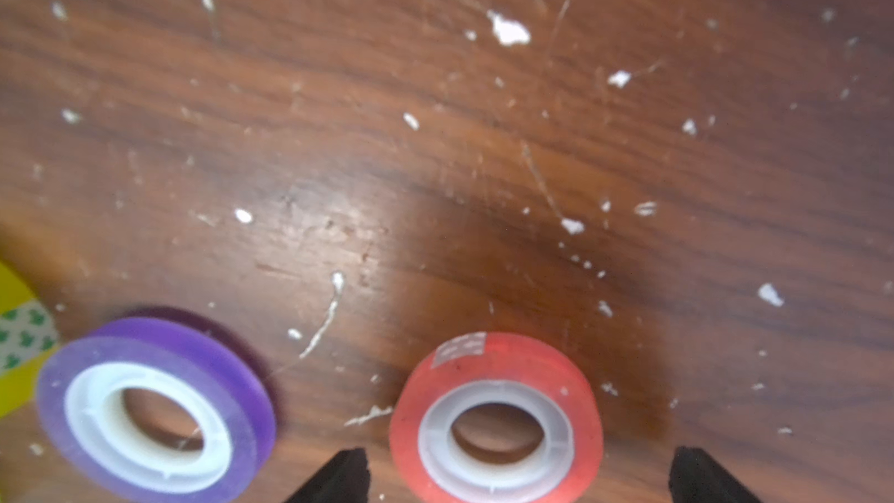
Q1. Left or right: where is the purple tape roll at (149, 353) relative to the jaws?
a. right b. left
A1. b

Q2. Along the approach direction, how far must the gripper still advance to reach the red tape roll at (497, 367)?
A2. 0.7 cm

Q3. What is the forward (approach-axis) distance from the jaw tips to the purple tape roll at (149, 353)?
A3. 0.8 cm

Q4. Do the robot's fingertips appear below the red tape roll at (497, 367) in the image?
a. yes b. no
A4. a

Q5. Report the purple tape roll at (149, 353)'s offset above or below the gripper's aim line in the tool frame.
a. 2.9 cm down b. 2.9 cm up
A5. b

